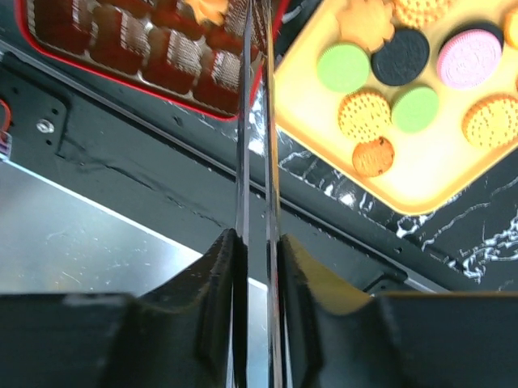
closer to the fingers: the orange flower-shaped cookie at (366,24) or the yellow tray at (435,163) -> Among the orange flower-shaped cookie at (366,24) and the yellow tray, the end effector's fingertips are closer to the orange flower-shaped cookie.
How close are the fingertips to the black cookie at (398,64), distance-wise? -> The black cookie at (398,64) is located 20.7 centimeters from the end effector's fingertips.
Left of the end effector or right of it, where's the pink cookie at (470,56)? -> Compared with the jaws, the pink cookie at (470,56) is off to the right.
How far forward is the pink cookie at (470,56), measured from the fingertips along where the gripper points? -> For the fingertips to be even with the pink cookie at (470,56), the arm must advance 16.3 centimeters.
